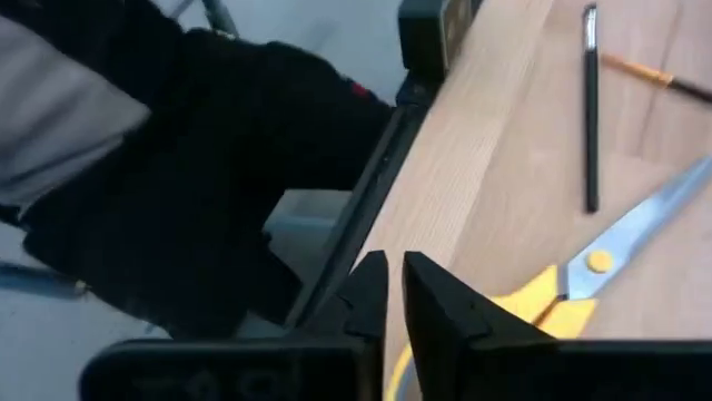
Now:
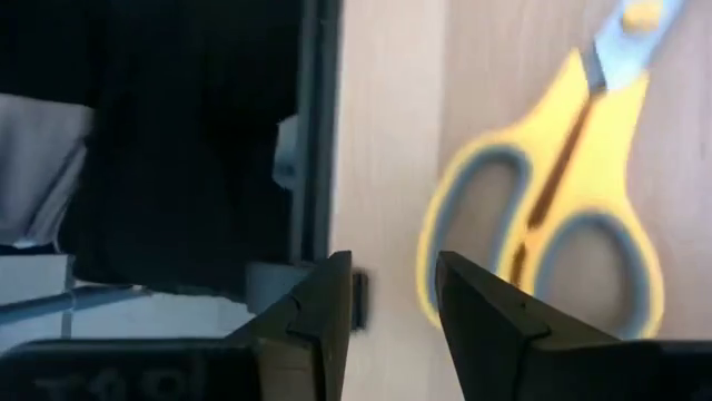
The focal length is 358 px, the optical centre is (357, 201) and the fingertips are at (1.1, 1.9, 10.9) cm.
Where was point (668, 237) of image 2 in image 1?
out of view
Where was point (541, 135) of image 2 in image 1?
[521, 308]
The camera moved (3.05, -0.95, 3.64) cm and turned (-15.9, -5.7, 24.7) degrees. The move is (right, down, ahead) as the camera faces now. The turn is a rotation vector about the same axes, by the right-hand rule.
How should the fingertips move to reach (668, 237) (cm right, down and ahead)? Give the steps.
Same point in image 1: out of view, so can't triangulate
Depth ≈ 10.3 cm
Right of the camera ≈ 9.1 cm
Down from the camera ≈ 1.1 cm
From the fingertips = (right, down, depth) − fingertips = (9.1, 1.1, 10.3) − (1.1, 1.9, 10.9) = (8.0, -0.8, -0.6) cm
If I closed now, would that point be between the fingertips? no
